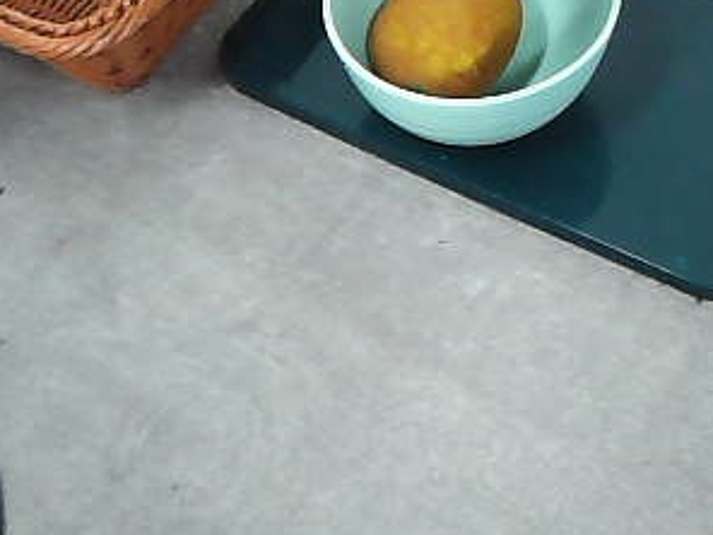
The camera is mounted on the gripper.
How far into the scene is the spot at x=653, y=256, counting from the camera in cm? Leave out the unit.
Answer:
41.9
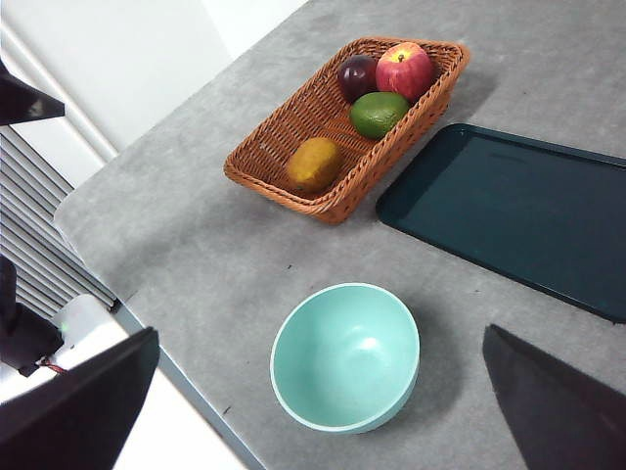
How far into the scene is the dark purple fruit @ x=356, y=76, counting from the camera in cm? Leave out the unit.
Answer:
55.7
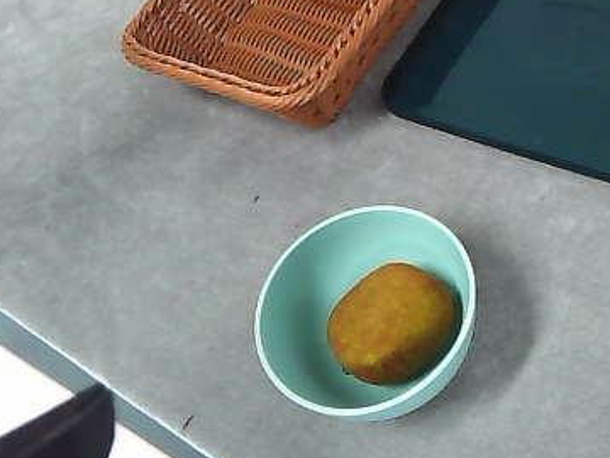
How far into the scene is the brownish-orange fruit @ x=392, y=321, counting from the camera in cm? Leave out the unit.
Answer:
39.2
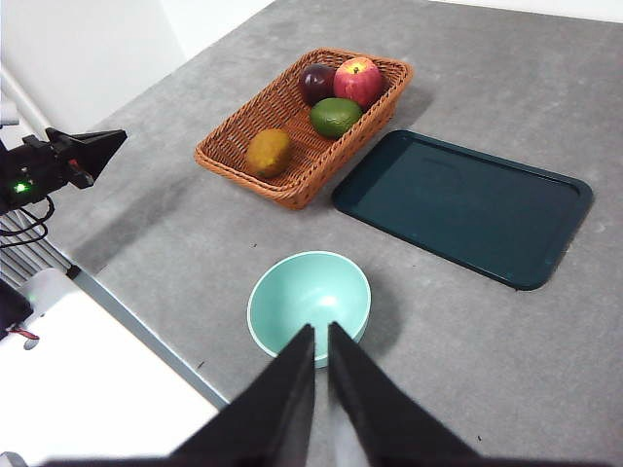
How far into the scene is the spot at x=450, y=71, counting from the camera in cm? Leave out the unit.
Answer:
69.3
